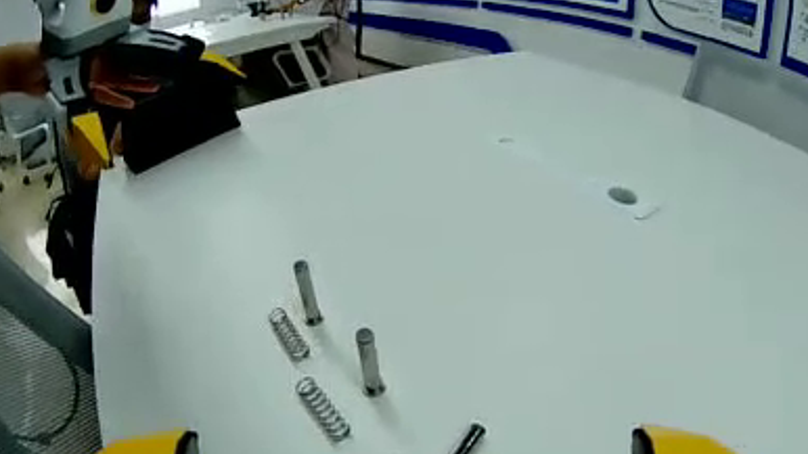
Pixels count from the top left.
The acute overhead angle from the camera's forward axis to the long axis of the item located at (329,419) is 37 degrees.
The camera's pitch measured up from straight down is 56 degrees.
